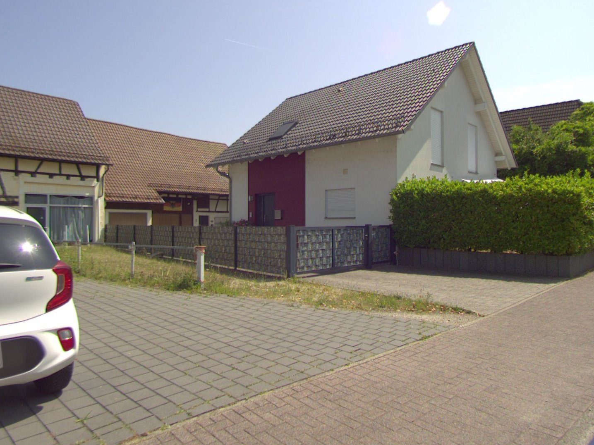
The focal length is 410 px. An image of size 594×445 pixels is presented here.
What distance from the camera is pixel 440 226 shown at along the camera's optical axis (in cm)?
1267

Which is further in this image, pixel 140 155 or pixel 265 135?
pixel 140 155

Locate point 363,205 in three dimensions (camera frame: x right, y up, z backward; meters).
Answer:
(2.42, 0.61, -14.96)

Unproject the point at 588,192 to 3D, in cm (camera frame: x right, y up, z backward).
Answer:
(750, 75, -1063)

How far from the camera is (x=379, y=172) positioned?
14.5m

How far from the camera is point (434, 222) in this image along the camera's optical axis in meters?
12.7

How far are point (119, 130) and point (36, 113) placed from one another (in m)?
7.52

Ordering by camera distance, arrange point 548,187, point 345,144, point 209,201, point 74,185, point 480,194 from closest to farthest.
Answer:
point 548,187, point 480,194, point 345,144, point 74,185, point 209,201

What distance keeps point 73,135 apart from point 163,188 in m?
6.21

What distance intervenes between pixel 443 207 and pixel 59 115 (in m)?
22.1

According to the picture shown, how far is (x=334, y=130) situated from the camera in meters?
15.6

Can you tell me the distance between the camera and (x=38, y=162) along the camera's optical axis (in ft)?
66.9

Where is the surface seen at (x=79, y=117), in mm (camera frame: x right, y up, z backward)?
(-13060, 6057, -24405)

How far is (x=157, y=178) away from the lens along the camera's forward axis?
28.1m

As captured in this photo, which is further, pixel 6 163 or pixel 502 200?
pixel 6 163

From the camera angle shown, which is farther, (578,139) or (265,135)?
(578,139)

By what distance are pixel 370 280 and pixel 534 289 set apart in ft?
11.4

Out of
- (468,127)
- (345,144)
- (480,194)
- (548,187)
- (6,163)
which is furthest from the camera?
(6,163)

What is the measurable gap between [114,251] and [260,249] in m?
11.1

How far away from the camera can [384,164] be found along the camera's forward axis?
1432 cm

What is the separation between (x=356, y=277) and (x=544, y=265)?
4.98m

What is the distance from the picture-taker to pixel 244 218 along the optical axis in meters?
19.9

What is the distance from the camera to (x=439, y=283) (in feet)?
31.1
